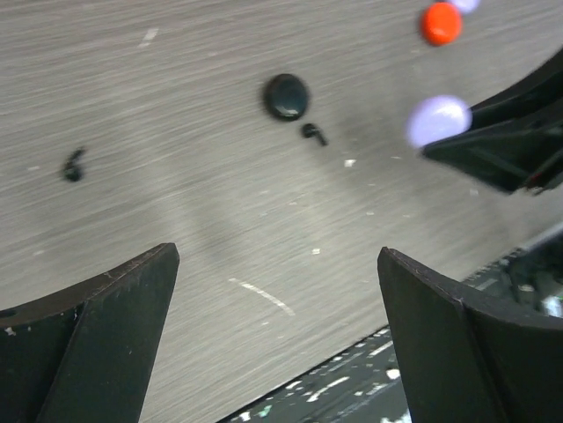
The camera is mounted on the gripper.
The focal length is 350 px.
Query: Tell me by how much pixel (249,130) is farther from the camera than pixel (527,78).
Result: 8.8 cm.
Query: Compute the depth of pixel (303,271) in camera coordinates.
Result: 37.1 cm.
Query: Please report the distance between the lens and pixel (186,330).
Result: 33.2 cm.
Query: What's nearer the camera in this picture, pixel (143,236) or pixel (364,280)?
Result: Pixel (143,236).
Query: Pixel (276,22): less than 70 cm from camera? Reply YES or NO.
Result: YES.
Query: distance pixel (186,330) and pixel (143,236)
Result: 9.9 cm.
